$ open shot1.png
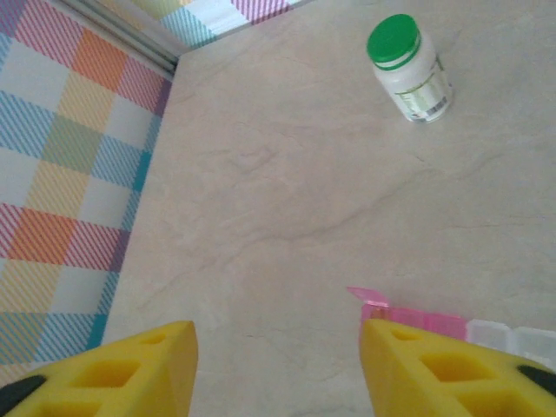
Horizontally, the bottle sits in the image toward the right.
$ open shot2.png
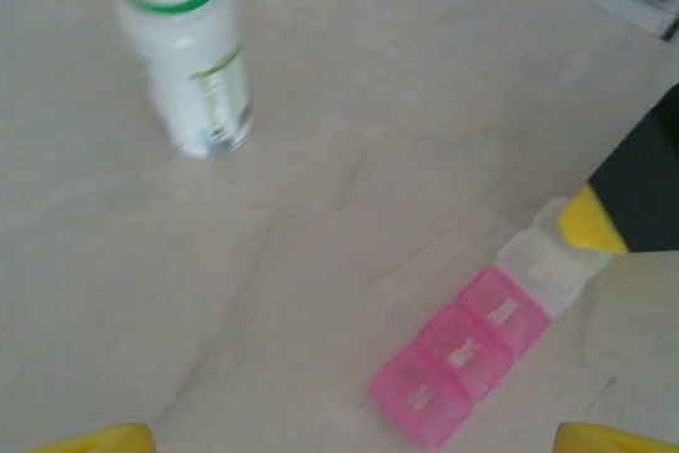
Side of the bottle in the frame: left.
